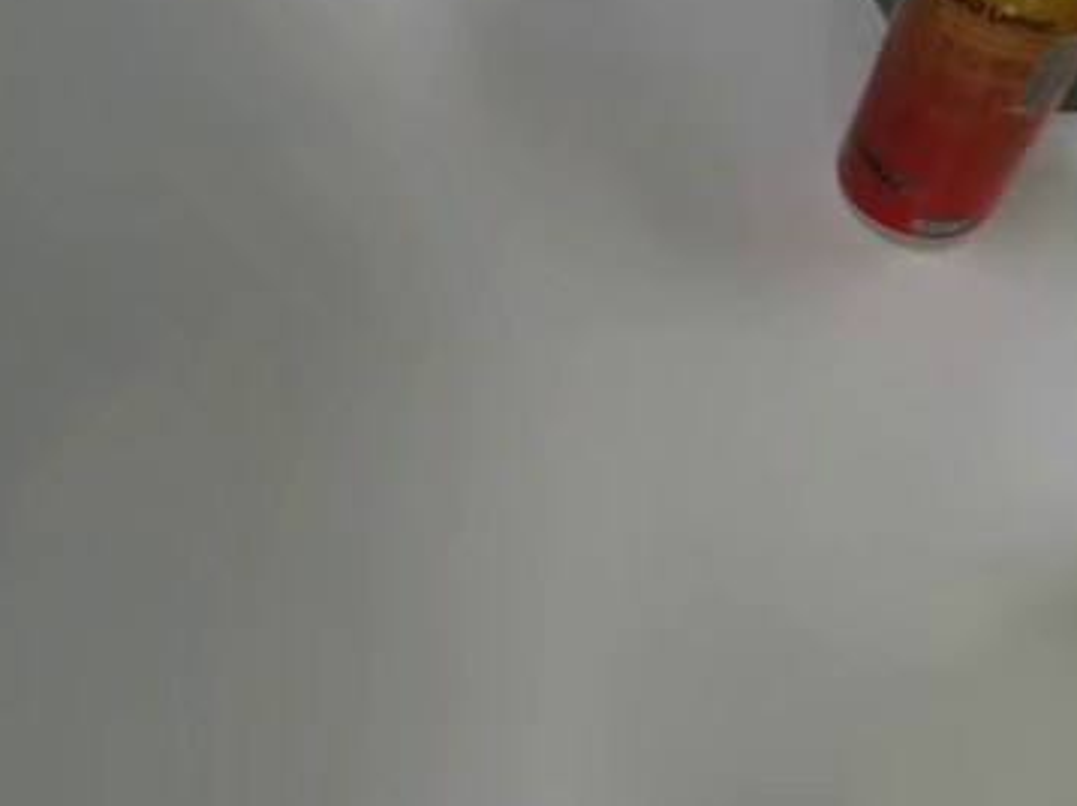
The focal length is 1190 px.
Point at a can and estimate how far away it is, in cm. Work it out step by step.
Location: (982, 55)
Edges: (899, 1), (1060, 100)
Size in the image = sqrt((1060 - 899)^2 + (100 - 1)^2) = 189 px
True size: about 6.4 cm
Depth = focal length * true size / size in the image = 1190 * 6.4 / 189 = 40.3 cm
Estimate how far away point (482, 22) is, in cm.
51.4
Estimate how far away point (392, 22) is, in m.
0.511
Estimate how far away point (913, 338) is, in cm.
44.5
